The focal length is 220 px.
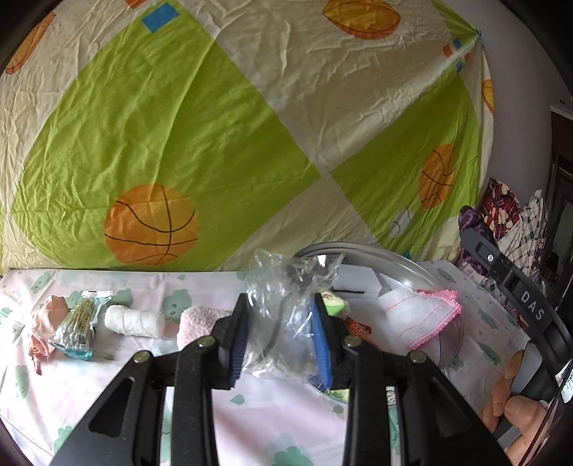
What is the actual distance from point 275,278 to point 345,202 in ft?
0.908

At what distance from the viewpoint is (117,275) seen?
11.47 inches

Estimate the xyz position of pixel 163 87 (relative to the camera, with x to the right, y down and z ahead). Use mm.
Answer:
(-132, -179, 175)

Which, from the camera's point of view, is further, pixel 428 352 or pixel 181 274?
pixel 181 274

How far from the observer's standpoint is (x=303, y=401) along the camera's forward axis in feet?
0.596

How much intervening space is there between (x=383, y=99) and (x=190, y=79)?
0.911ft

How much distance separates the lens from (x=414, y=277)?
13.31 inches

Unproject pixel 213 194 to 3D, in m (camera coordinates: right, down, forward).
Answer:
(-0.086, -0.066, 0.269)

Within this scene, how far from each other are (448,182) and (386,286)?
304mm

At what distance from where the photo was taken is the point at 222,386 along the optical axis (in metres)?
0.066

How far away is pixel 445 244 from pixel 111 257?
0.760m

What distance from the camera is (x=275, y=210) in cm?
32.5

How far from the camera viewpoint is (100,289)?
25.9 cm

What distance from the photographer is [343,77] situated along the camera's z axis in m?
0.226

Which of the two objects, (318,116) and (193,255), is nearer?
(318,116)

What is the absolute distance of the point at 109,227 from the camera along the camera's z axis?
0.237 meters

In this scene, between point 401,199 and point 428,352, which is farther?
point 401,199

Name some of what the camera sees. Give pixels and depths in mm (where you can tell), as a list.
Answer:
- sheet (251, 412): 164 mm
- clear plastic bag (287, 305)
